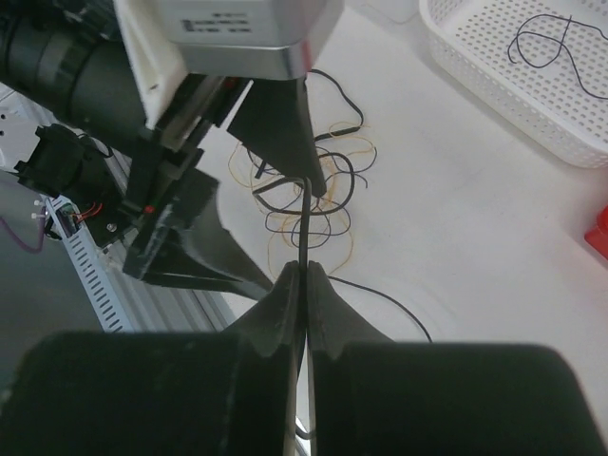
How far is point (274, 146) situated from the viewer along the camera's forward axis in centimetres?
24.0

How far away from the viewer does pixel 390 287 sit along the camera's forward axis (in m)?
0.469

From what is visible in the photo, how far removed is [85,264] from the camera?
1.815 feet

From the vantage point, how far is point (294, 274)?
13.0 centimetres

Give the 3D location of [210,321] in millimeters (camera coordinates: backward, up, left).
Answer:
(-497, -119, 127)

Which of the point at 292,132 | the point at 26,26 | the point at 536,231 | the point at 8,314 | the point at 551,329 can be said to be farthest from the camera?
the point at 8,314

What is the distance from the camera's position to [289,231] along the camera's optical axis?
513 millimetres

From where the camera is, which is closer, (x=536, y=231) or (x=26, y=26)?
(x=26, y=26)

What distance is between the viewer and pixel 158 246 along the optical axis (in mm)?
177

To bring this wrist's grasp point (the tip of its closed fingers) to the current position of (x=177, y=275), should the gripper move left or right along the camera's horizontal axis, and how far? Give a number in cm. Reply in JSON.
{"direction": "left", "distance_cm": 6.9}

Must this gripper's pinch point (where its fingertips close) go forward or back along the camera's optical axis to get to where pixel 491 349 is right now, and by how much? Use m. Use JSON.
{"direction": "back", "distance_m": 0.116}

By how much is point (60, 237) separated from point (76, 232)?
3.0cm

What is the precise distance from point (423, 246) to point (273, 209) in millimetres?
210

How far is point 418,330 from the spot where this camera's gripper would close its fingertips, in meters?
0.345

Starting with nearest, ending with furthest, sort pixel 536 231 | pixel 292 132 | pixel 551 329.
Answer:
pixel 292 132 → pixel 551 329 → pixel 536 231

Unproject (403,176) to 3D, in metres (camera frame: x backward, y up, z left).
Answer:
(-0.509, 0.078, -0.135)

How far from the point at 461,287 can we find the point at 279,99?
0.352 m

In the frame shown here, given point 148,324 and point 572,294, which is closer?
point 572,294

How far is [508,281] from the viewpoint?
1.468 ft

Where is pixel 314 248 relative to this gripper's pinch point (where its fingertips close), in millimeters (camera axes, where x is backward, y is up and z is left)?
(-352, -4, -15)

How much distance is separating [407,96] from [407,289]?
0.931 ft

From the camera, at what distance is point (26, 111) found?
0.668 meters

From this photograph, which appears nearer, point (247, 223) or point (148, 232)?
point (148, 232)

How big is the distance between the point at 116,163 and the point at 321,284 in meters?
0.591

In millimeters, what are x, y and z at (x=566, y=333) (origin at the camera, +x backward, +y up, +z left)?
(-420, -116, -300)

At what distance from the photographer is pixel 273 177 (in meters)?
0.542

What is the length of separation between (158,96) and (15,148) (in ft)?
1.365
